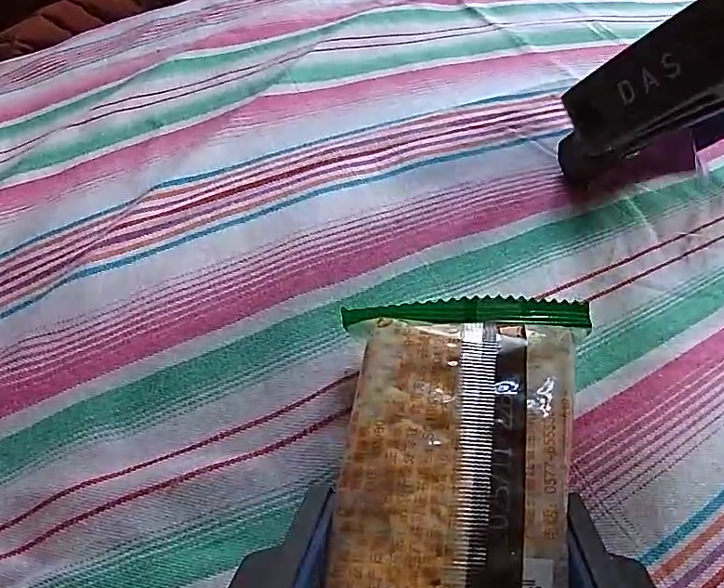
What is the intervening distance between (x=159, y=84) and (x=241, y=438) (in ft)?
0.625

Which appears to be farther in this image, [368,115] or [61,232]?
[368,115]

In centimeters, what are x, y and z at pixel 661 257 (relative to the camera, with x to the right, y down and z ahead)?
(10.0, -1.4, 17.3)

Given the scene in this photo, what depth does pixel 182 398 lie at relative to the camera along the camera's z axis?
13.8 cm

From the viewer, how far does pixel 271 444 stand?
0.129m

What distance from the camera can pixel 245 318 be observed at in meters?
0.155

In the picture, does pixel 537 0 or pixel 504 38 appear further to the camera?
pixel 537 0

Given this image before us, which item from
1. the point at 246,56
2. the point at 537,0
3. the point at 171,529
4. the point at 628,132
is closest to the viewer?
the point at 171,529

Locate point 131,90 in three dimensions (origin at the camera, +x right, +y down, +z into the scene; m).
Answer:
(-0.111, -0.097, 0.244)

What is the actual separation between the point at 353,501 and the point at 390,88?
0.629 feet

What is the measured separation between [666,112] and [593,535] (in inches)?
4.06

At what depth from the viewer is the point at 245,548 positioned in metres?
0.112

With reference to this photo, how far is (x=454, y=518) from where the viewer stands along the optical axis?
0.314 ft

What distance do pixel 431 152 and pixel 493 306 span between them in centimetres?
9.5

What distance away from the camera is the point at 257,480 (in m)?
0.123

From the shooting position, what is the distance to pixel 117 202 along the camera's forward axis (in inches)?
7.48

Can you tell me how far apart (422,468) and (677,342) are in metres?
0.095

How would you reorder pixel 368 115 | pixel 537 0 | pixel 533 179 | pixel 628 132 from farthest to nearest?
pixel 537 0, pixel 368 115, pixel 533 179, pixel 628 132

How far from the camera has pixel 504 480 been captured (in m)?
0.100

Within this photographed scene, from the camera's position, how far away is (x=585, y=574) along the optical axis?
0.260 feet

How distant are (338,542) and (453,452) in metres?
0.028

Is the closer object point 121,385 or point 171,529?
point 171,529

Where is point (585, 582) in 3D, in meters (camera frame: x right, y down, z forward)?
(0.035, 0.046, 0.077)
